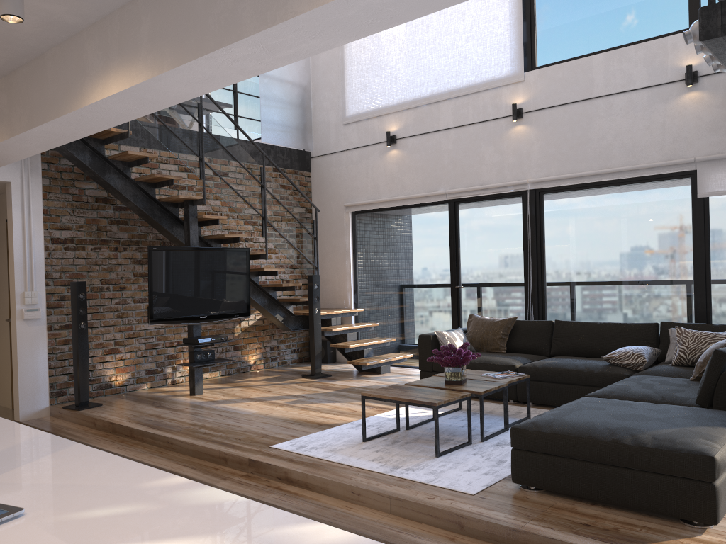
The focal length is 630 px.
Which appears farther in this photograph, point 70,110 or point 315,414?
point 315,414

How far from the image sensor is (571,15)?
644 centimetres

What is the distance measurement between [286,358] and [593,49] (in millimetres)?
5208

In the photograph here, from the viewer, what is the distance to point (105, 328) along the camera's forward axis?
6.56 metres

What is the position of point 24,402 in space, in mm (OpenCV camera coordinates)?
(-3206, 1147, 5954)

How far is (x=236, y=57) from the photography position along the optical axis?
295 centimetres

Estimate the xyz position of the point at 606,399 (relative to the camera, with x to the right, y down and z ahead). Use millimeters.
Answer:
(1509, 733, 3896)

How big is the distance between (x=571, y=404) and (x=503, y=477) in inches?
25.2

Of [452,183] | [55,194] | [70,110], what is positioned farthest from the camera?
[452,183]

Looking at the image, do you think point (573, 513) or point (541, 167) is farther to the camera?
point (541, 167)

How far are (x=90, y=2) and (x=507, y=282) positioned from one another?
502 cm

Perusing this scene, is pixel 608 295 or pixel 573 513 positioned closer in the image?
pixel 573 513

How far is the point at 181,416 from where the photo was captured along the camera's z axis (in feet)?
18.0

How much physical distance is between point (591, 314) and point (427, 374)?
1.81 meters

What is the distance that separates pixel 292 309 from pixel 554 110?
381 centimetres

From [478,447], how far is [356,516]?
1.20m

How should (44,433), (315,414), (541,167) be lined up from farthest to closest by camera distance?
(541,167)
(315,414)
(44,433)

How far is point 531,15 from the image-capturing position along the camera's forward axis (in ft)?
22.0

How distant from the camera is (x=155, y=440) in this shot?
488 cm

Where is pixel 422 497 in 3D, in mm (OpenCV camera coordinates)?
(316, 1139, 3313)

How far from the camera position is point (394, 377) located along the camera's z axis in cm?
723

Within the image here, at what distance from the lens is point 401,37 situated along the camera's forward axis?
7.76 metres

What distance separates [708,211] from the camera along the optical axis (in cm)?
568
